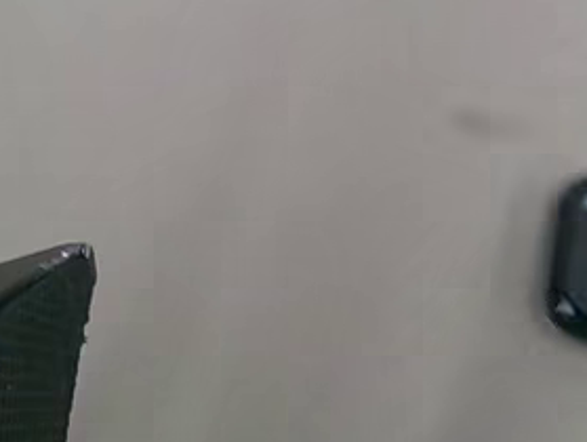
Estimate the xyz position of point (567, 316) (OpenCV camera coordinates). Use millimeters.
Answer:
(53, 18, 163)

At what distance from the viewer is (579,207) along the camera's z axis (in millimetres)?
173

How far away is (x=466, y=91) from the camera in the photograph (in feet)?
0.630

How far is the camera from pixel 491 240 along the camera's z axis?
174 mm

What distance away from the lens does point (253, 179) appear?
186 mm

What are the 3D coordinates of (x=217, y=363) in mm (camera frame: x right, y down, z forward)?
(-15, 27, 163)

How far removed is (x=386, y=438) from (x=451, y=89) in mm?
82

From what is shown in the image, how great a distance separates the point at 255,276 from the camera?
0.174 metres

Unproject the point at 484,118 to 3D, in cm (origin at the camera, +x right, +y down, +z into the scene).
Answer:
(4.3, -2.3, 18.8)

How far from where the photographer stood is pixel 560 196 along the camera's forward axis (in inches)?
6.97

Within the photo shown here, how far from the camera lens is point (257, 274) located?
17.4cm

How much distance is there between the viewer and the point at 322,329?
0.550 ft

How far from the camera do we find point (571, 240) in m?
0.170
